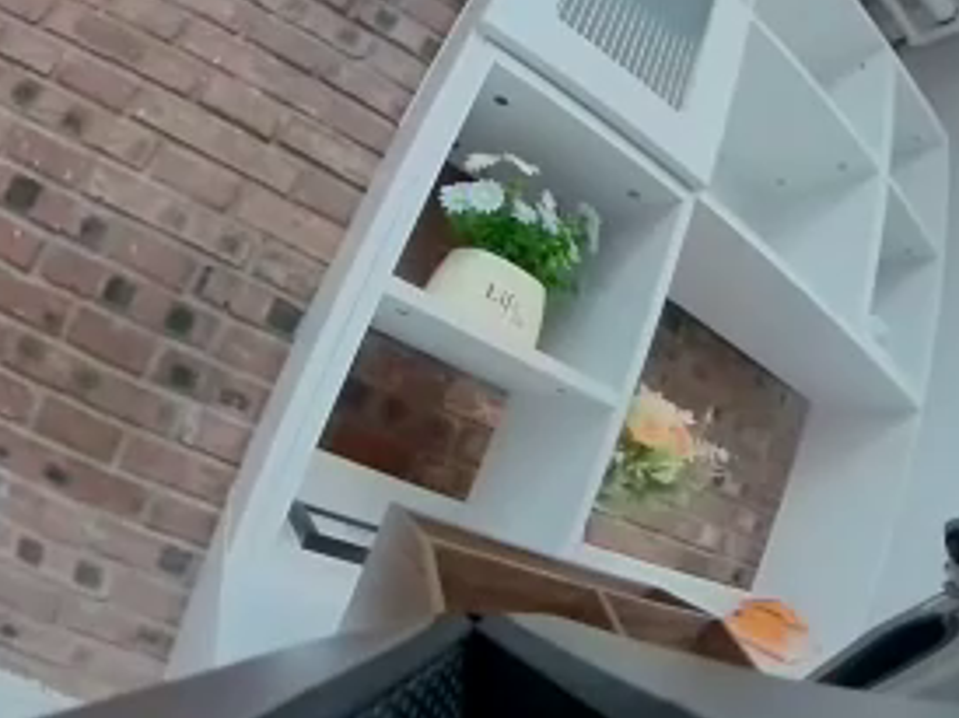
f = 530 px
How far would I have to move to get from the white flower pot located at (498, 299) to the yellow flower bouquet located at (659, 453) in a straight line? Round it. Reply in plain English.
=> They're about 26 centimetres apart.
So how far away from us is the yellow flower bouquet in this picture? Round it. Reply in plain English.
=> Estimated at 57 centimetres.
